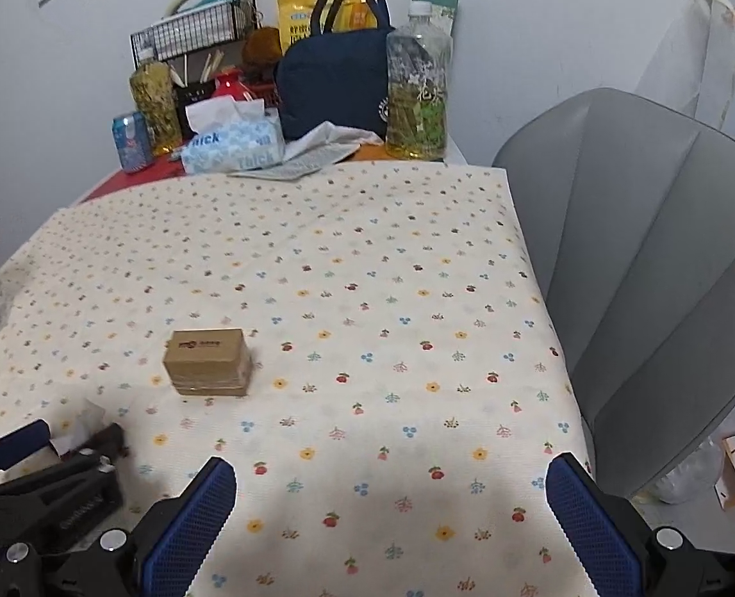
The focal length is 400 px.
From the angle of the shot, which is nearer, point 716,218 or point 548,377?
point 548,377

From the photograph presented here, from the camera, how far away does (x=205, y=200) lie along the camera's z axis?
17.52 inches

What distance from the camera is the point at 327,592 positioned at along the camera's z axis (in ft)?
0.437

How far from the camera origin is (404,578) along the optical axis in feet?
0.450

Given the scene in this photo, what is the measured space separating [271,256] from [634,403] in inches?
18.36

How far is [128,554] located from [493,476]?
0.548ft

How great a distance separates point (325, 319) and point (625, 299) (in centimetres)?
42.1

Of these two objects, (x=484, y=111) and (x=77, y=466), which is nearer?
(x=77, y=466)

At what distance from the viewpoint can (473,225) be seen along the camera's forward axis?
371 millimetres

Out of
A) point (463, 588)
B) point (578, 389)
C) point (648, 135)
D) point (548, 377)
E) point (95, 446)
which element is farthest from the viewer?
point (578, 389)

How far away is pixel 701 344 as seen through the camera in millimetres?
315

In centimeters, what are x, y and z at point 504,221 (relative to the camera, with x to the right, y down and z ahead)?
(14.0, -8.3, 38.7)

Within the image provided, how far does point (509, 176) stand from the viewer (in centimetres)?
53.9

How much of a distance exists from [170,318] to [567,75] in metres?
0.976

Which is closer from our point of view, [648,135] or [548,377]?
[548,377]

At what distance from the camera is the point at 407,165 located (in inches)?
18.58

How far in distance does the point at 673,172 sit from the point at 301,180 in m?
0.484

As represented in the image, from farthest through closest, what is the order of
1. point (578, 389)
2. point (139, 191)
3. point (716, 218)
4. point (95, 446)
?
point (578, 389) → point (139, 191) → point (716, 218) → point (95, 446)

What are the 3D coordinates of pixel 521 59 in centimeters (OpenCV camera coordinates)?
(34.9, -57.7, 75.5)

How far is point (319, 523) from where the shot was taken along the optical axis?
6.27 inches

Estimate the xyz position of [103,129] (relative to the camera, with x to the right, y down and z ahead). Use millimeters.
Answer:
(-745, -500, 856)

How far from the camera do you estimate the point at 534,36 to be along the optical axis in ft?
2.334

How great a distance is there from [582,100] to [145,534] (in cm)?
65.8
